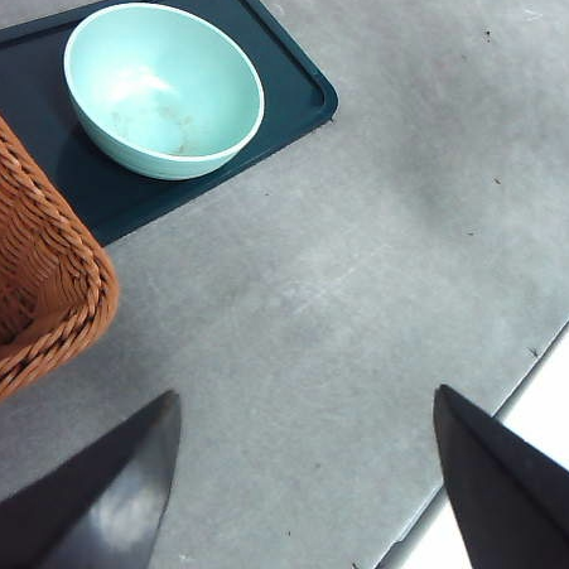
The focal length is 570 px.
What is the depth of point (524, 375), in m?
0.44
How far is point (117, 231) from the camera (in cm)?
35.9
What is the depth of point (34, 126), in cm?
37.1
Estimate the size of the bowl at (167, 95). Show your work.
True span ≈ 12.1 cm
Edges: (89, 17), (230, 158)
Span in pixels = sqrt((230 - 89)^2 + (158 - 17)^2) = 199 px
